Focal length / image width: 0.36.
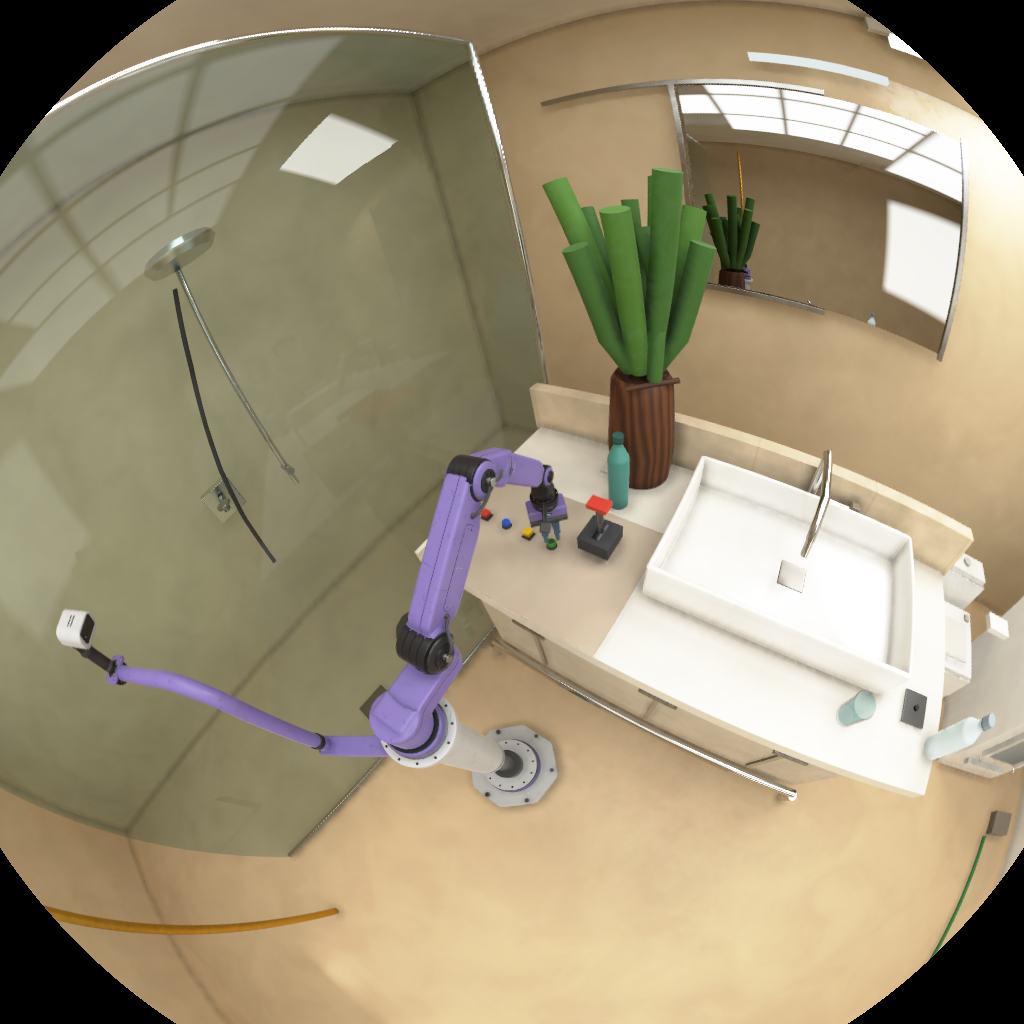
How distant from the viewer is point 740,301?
127.6 centimetres

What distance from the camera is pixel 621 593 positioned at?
2.836ft

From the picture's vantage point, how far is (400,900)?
88.8cm

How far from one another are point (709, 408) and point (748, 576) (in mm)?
1329

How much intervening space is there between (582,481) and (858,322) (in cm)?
147.1

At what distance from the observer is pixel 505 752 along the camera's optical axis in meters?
1.218

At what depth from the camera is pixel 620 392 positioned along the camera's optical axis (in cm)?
89.8

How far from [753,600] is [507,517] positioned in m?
0.734

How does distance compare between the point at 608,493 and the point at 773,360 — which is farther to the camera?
the point at 773,360

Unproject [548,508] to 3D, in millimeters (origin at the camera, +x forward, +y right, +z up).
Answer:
(866, 86, 8)

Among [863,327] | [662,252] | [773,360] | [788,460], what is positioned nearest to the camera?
[662,252]

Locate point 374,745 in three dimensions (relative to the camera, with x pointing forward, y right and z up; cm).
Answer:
(60.7, -27.8, -47.2)

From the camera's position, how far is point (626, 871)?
2.918ft

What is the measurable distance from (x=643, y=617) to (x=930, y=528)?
95.1 cm

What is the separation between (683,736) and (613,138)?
2.548 m

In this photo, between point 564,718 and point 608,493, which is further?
point 564,718

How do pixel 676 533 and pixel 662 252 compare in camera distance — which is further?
pixel 676 533

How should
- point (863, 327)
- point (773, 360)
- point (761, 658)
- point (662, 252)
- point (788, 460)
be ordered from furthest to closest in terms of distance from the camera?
point (773, 360)
point (863, 327)
point (788, 460)
point (761, 658)
point (662, 252)

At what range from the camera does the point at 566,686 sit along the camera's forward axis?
1394mm

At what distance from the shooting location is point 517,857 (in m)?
1.015

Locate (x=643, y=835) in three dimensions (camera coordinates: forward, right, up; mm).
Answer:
(985, 514, -1264)

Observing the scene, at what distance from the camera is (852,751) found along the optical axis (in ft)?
1.413

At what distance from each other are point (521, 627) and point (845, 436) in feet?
5.981
